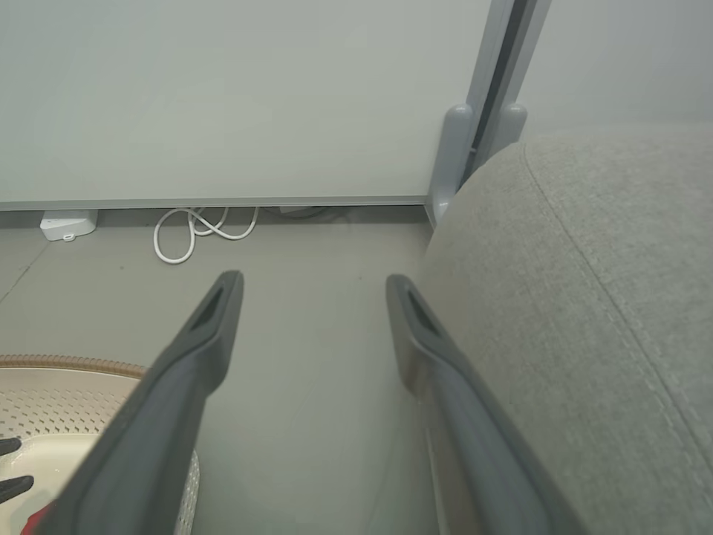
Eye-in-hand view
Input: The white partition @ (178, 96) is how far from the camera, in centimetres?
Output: 49.1 cm
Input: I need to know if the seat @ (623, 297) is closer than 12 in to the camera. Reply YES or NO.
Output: YES
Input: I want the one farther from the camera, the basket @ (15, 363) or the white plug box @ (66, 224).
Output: the white plug box
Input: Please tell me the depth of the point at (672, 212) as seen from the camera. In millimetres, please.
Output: 194 mm
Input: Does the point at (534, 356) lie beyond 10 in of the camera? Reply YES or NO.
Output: NO
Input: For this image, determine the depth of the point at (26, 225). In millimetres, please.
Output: 660 mm
